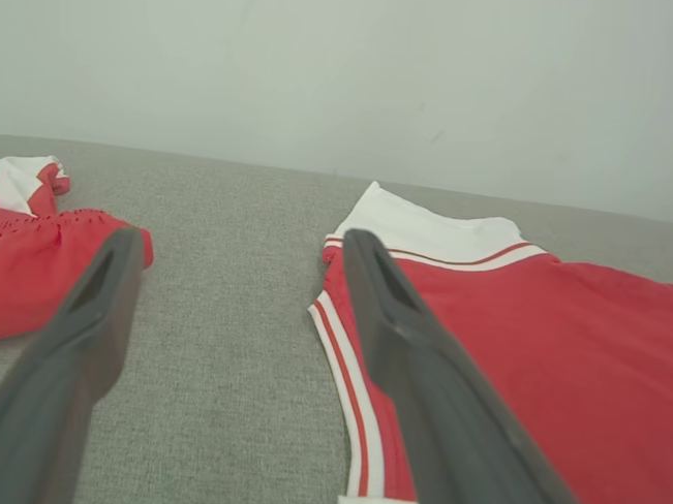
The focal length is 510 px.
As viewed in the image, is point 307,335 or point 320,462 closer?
point 320,462

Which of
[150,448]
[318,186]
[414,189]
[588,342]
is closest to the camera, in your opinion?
[150,448]

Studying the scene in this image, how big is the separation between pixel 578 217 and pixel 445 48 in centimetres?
25.1

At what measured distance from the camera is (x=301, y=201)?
1.334 feet

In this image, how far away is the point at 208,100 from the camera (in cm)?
60.1

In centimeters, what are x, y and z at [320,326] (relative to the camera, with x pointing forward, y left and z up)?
(27.4, 0.9, -4.0)

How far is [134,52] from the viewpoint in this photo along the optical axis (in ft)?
1.814

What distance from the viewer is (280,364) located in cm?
25.5

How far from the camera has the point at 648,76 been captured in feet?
2.278

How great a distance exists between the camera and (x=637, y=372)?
12.72 inches

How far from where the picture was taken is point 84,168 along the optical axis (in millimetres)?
384

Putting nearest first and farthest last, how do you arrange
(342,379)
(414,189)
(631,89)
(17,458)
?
(17,458) → (342,379) → (414,189) → (631,89)

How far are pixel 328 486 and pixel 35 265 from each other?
0.554 feet

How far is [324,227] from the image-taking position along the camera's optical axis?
377 mm

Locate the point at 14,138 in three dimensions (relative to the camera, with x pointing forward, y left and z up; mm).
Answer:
(440, 319, 114)

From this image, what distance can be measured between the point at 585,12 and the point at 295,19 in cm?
34.1

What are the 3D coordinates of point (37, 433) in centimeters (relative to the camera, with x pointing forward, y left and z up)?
(5.8, 3.8, -2.4)

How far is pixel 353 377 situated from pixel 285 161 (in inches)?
17.77

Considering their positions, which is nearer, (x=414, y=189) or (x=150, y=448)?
(x=150, y=448)

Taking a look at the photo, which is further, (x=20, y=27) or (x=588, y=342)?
(x=20, y=27)

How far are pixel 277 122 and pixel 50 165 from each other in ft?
1.151

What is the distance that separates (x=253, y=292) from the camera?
0.292 meters

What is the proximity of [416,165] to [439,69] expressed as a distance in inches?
4.98
